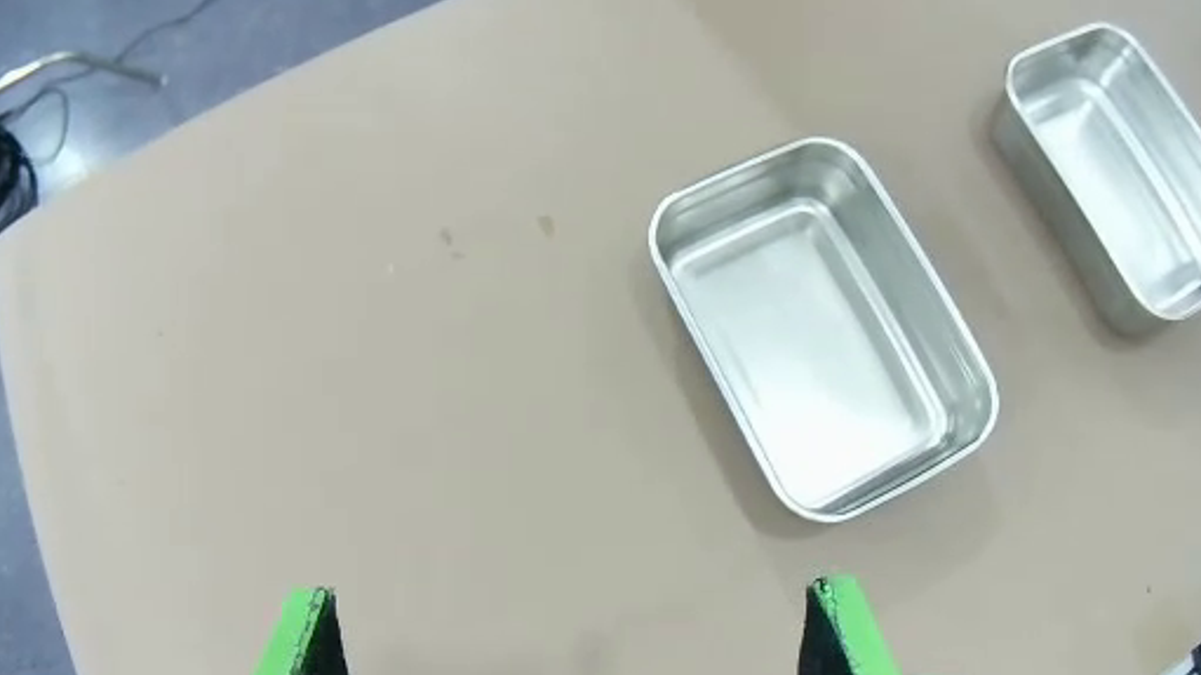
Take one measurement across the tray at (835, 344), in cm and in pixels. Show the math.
True size ≈ 18.9 cm
Opposite edges: (741, 165), (910, 485)
Apparent size = √((910 - 741)² + (485 - 165)²) = 362 px
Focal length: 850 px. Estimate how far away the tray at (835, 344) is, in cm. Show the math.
Distance from the camera = focal length × true size / apparent size = 850 × 18.9 / 362 = 44.4 cm
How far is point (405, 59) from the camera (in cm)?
53.1
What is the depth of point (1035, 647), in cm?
39.6
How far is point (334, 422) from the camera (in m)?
0.472
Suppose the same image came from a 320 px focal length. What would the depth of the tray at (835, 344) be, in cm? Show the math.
Distance from the camera = focal length × true size / apparent size = 320 × 18.9 / 362 = 16.7 cm
